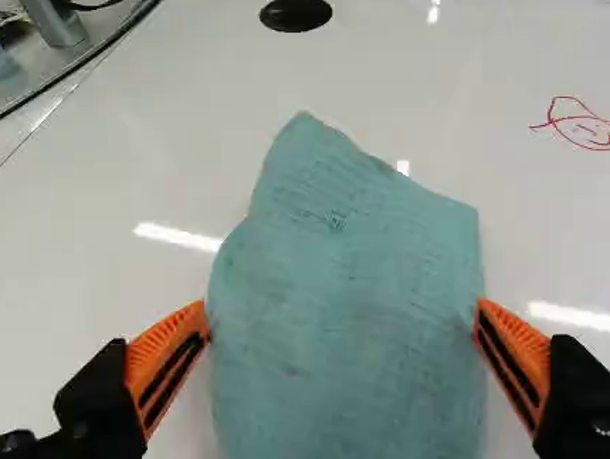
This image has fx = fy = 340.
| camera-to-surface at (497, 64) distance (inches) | 13 |
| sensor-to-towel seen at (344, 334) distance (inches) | 6 |
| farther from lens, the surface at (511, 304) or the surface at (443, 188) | surface at (443, 188) |
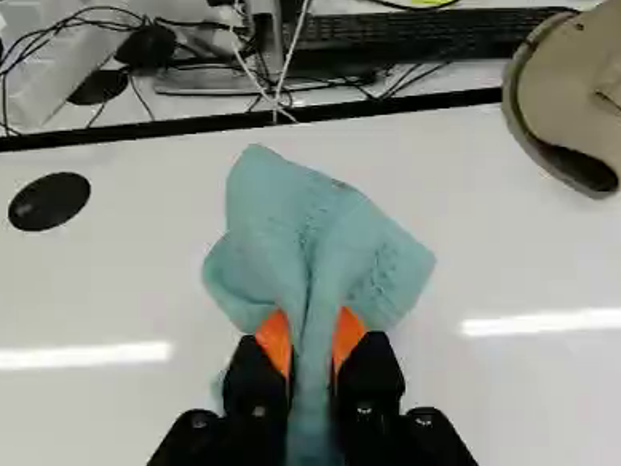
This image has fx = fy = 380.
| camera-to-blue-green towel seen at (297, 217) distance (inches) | 6 |
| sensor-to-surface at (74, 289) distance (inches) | 14 |
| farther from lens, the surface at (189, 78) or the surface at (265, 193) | surface at (189, 78) |
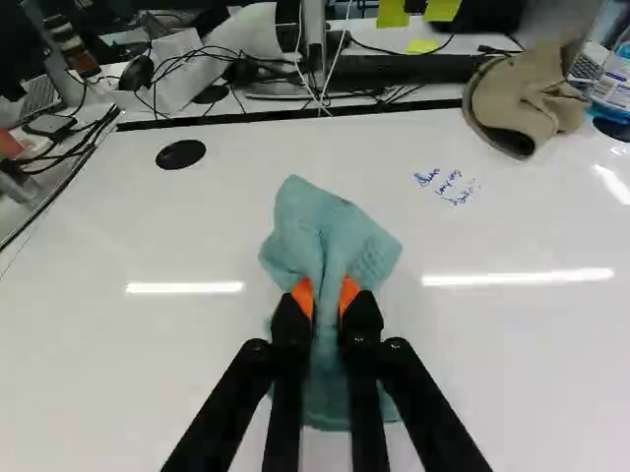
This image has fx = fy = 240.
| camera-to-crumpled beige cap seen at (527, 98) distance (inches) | 17 |
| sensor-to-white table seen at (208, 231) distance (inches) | 13 |
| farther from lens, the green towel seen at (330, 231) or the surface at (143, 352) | surface at (143, 352) |
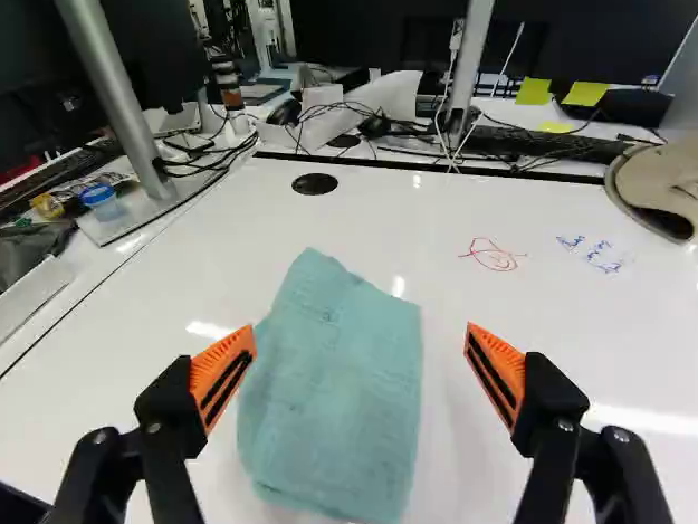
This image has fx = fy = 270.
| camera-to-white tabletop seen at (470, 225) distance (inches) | 16 |
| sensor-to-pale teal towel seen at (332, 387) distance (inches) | 8 |
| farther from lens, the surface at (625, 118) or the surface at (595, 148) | surface at (625, 118) |
